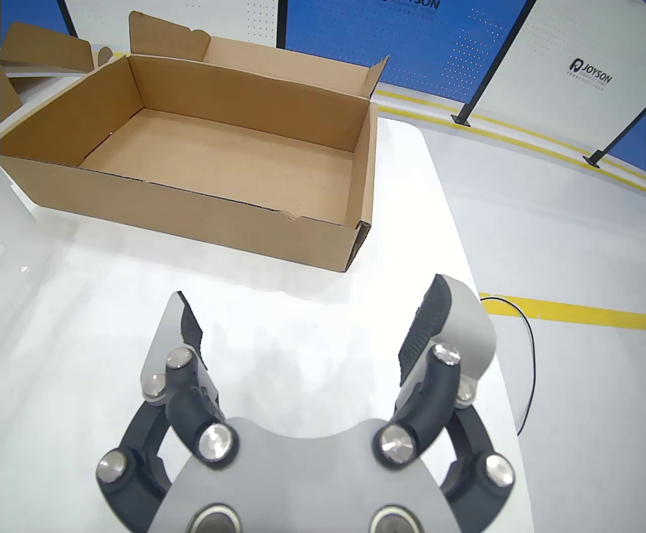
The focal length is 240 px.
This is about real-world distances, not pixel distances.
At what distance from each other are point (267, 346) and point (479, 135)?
220.7cm

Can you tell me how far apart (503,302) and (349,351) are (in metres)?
1.247

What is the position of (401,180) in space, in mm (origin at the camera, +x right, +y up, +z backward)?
(115, 109, -324)

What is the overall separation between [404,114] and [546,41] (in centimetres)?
83.9

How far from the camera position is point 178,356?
0.259 ft

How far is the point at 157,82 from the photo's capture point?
0.291 m

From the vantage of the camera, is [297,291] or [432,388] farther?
[297,291]

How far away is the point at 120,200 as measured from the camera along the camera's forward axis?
7.62 inches

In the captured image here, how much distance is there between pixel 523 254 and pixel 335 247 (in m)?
1.484

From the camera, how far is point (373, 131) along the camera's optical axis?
0.800ft

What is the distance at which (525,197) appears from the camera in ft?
4.756

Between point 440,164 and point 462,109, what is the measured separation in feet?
1.574

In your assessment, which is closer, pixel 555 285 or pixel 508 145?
pixel 555 285

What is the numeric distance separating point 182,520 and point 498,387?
0.760 ft

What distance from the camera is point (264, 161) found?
0.968 feet

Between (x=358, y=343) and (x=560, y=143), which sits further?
(x=560, y=143)

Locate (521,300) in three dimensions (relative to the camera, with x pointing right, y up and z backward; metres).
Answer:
(0.973, -0.187, -1.105)

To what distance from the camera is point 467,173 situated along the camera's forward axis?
4.783ft

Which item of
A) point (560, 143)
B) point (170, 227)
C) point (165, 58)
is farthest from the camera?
point (560, 143)

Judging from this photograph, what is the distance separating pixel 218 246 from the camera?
8.79 inches

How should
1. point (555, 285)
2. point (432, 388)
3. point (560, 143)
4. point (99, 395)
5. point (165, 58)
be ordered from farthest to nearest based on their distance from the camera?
point (560, 143)
point (555, 285)
point (165, 58)
point (99, 395)
point (432, 388)

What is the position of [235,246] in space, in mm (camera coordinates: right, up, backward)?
(-74, 13, -220)

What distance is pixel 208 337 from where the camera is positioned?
0.178m
